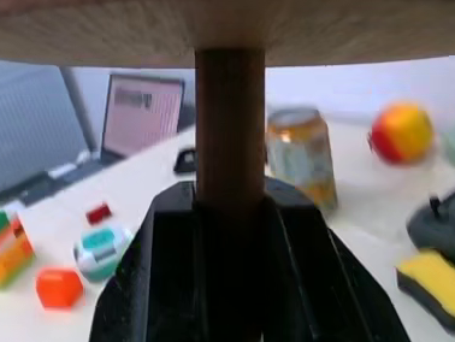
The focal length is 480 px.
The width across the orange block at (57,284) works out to 4.8 centimetres.
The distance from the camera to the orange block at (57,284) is 49.9 centimetres.
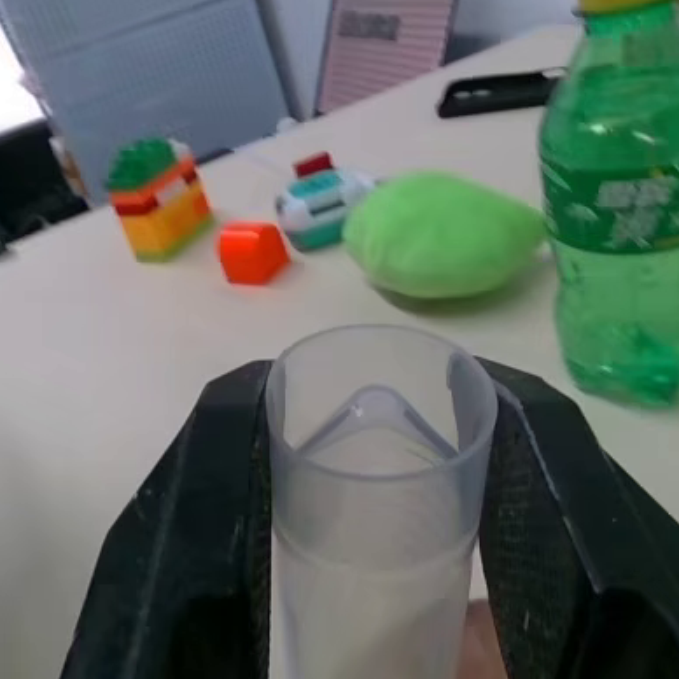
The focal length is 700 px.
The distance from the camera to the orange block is 46.1 centimetres.
